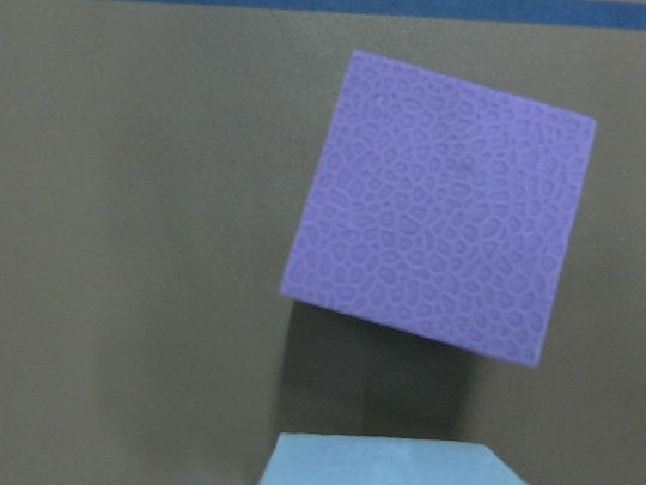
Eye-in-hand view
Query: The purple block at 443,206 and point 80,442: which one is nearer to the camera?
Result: The purple block at 443,206
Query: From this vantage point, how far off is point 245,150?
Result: Roughly 191 millimeters
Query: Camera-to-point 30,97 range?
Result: Roughly 193 millimeters
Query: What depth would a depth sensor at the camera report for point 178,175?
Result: Roughly 190 millimeters
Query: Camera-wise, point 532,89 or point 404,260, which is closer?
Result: Point 404,260
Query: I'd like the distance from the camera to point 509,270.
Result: Roughly 125 millimeters
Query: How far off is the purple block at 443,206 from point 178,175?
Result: Roughly 101 millimeters
